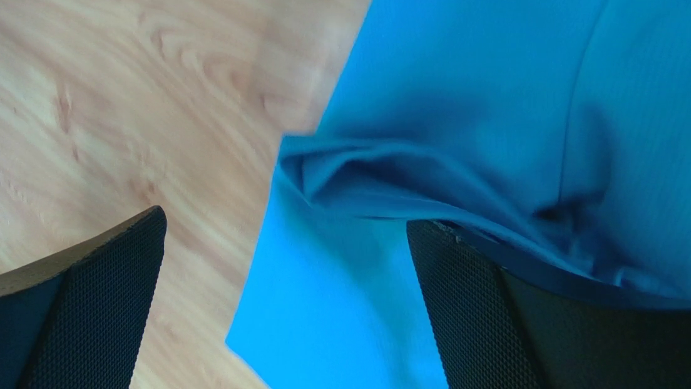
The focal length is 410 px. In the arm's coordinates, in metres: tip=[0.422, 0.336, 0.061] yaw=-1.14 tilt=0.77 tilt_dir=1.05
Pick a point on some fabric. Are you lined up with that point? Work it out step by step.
Fabric: at (508, 126)
Going straight down, the gripper lands at: (311, 192)
Gap right in the image ≈ 0.068 m
Gap up in the image ≈ 0.033 m
Image right, in the arm's axes = (cos(yaw), sin(yaw)) = (cos(-1.14), sin(-1.14)) = (0.418, -0.909)
Image up, in the arm's axes = (-sin(yaw), cos(yaw)) = (0.909, 0.418)
Move = gap right × image right + gap up × image up = 0.068 × (0.418, -0.909) + 0.033 × (0.909, 0.418) = (0.058, -0.048) m
Goal = tip + move = (0.422, 0.336) + (0.058, -0.048) = (0.480, 0.288) m
Distance to move = √(0.058² + (-0.048)²) = 0.075 m
Lined up (within 0.02 m)? 0.075 ≥ 0.02, so no
